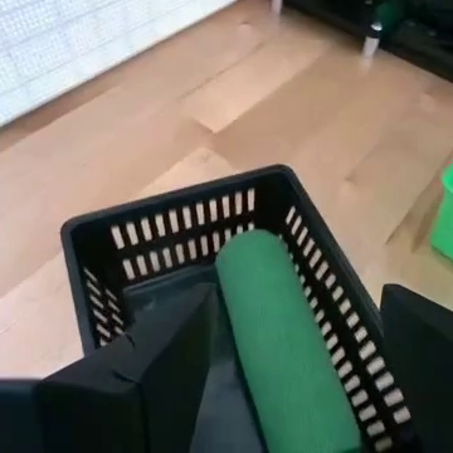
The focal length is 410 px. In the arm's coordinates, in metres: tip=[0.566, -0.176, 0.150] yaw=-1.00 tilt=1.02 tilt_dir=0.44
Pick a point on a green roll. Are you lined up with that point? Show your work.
Green roll: pixel (278, 342)
Spot straight below the gripper: (231, 405)
Offset right in the picture ≈ 0.017 m
Offset up in the picture ≈ 0.020 m
Picture right, in the arm's axes = (cos(yaw), sin(yaw)) = (cos(-1.00), sin(-1.00)) = (0.540, -0.841)
Picture up, in the arm's axes = (-sin(yaw), cos(yaw)) = (0.841, 0.540)
Move = offset right × picture right + offset up × picture up = 0.017 × (0.540, -0.841) + 0.020 × (0.841, 0.540) = (0.026, -0.003) m
New position = tip + move = (0.566, -0.176) + (0.026, -0.003) = (0.592, -0.179) m
Distance to move = √(0.026² + (-0.003)²) = 0.026 m
Lined up (within 0.02 m)? 0.026 ≥ 0.02, so no
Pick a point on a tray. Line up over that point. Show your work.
Tray: pixel (121, 246)
Spot straight below the gripper: (231, 405)
Offset right in the picture ≈ -0.061 m
Offset up in the picture ≈ 0.066 m
Picture right, in the arm's axes = (cos(yaw), sin(yaw)) = (cos(-1.00), sin(-1.00)) = (0.540, -0.841)
Picture up, in the arm's axes = (-sin(yaw), cos(yaw)) = (0.841, 0.540)
Move = offset right × picture right + offset up × picture up = -0.061 × (0.540, -0.841) + 0.066 × (0.841, 0.540) = (0.023, 0.087) m
New position = tip + move = (0.566, -0.176) + (0.023, 0.087) = (0.589, -0.089) m
Distance to move = √(0.023² + 0.087²) = 0.090 m
Lined up already (within 0.02 m)? 0.090 ≥ 0.02, so no
